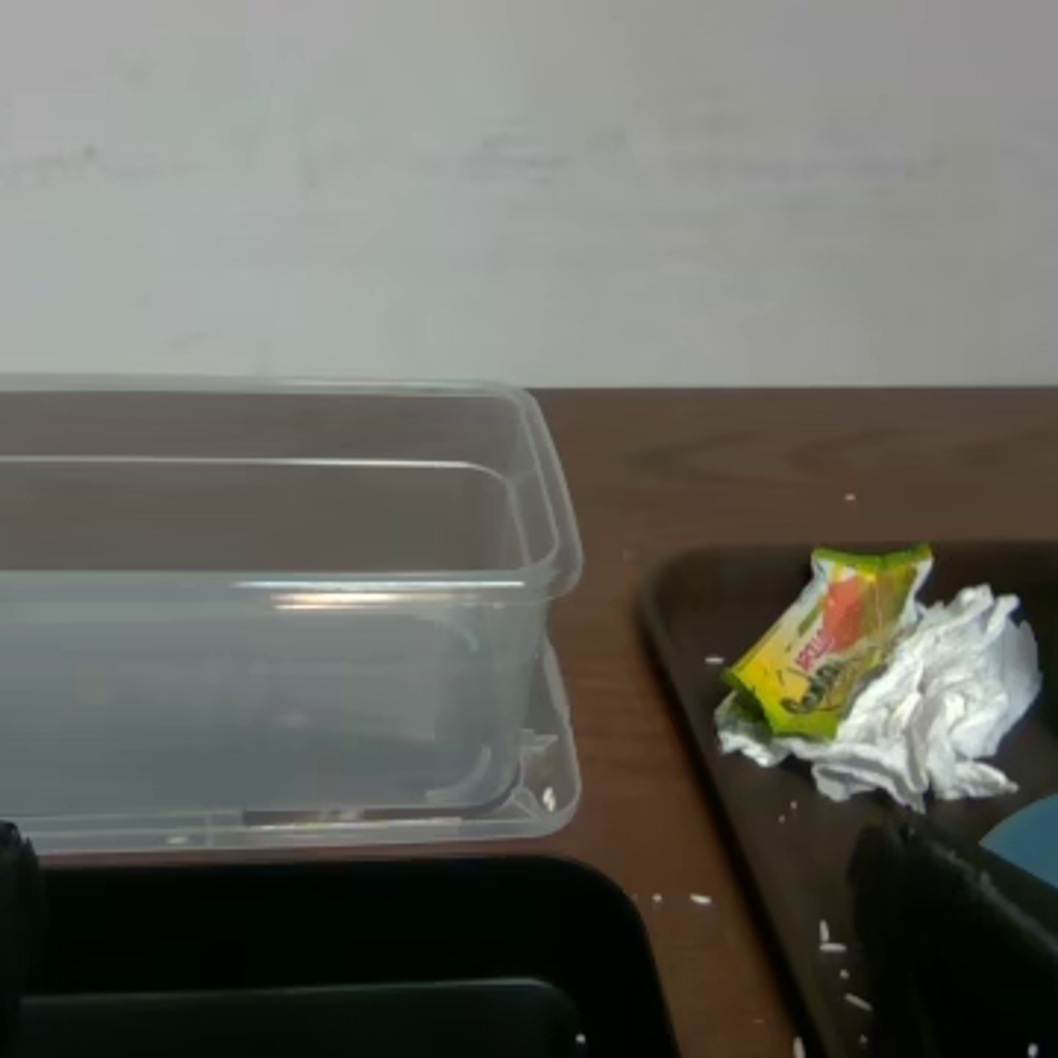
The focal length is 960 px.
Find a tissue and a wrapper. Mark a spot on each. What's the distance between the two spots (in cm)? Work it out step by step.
Tissue: pixel (936, 700), depth ≈ 32.7 cm
Wrapper: pixel (824, 633), depth ≈ 35.9 cm
Gap in the image plane ≈ 3.3 cm
Depth gap = 35.9 − 32.7 = 3.2 cm
Distance = √(gap in the image plane² + depth gap²) = √(3.3² + 3.2²) = 4.6 cm
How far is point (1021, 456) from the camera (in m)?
0.548
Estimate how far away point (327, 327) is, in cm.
58.5
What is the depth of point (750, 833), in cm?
29.2
